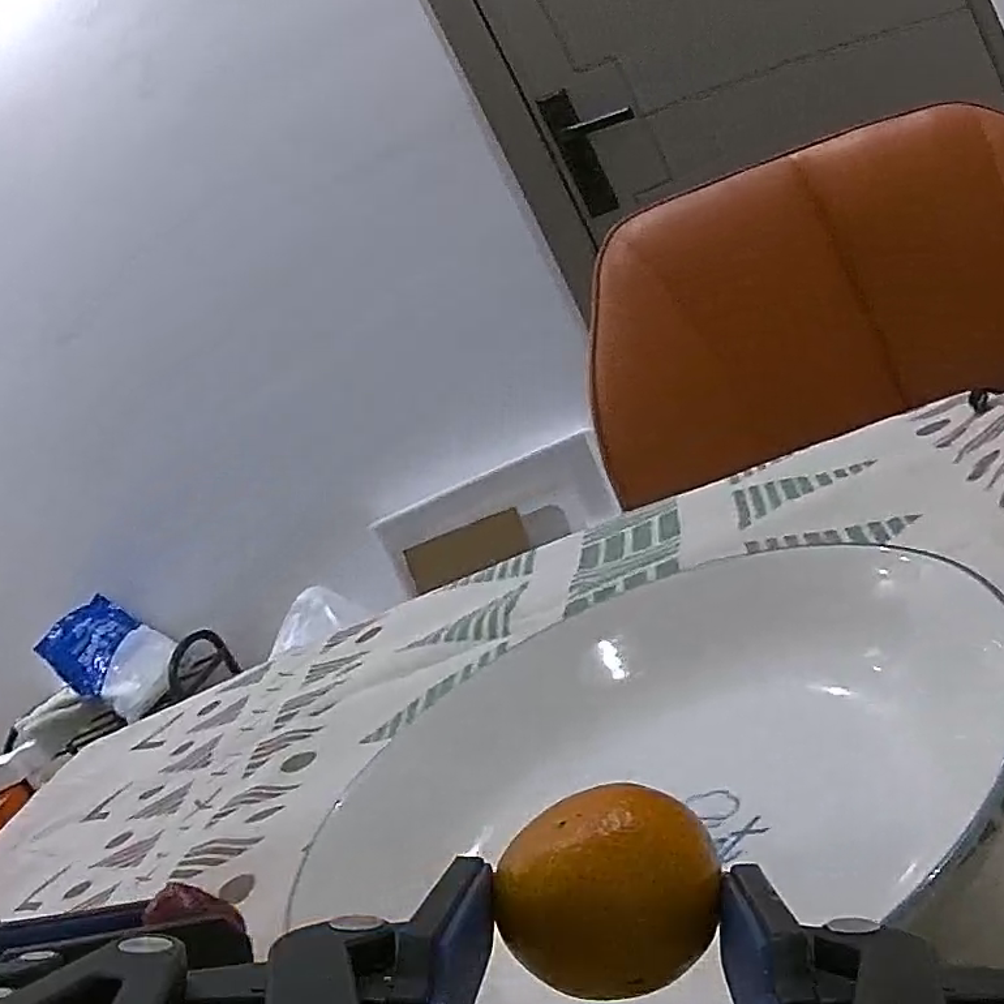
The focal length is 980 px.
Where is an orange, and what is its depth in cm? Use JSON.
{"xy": [608, 884], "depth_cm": 12.5}
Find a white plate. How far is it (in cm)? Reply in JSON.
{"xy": [832, 702], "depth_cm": 27.8}
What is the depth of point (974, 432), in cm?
40.5
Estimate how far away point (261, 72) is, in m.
1.480
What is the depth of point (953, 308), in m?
0.711
